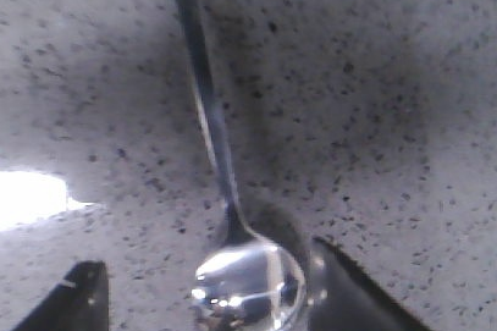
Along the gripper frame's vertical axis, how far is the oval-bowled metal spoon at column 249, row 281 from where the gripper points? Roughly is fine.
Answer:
Down by 0.04 meters.
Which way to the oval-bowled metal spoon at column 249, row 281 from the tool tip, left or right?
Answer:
Right.
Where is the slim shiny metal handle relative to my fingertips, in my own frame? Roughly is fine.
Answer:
Left by 0.00 meters, up by 0.01 meters, forward by 0.08 meters.
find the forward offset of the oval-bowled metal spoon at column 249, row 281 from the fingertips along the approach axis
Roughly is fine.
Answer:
0.07 meters.
